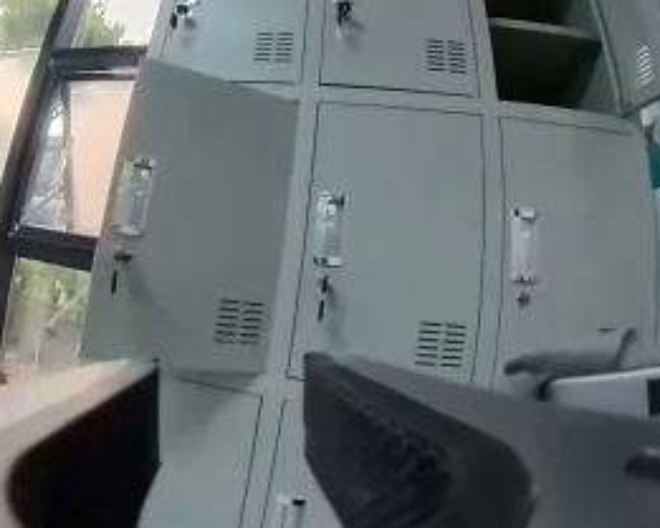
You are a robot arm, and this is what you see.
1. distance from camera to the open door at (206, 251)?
49.3 centimetres
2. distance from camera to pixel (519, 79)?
79.8 centimetres
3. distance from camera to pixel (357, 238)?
56.5 centimetres
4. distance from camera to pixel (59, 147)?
132.0 centimetres
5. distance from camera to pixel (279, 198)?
55.5 centimetres
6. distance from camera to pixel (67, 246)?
119.3 centimetres
